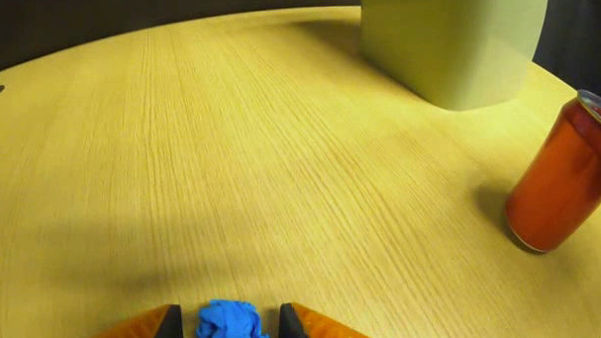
What's the 3D distance the small blue crumpled paper ball @ x=233, y=332 to point x=236, y=337? Answer: 0.003 meters
Compare point x=190, y=205 with the small blue crumpled paper ball @ x=233, y=332: which one is closer to the camera? Answer: The small blue crumpled paper ball @ x=233, y=332
Is point x=226, y=229 at less than 0.12 meters from the camera? (Y/N) Answer: N
Estimate the camera's range to point x=251, y=126. Answer: 0.257 meters
Is point x=236, y=337 out past 0.069 meters from the camera? (Y/N) Answer: Y
What distance is point x=66, y=277 from the camera at? Answer: 0.138 meters
Could you estimate how far point x=166, y=336 is from the camera? Answer: 0.101 meters
please estimate depth for point x=376, y=276 Answer: 0.165 meters
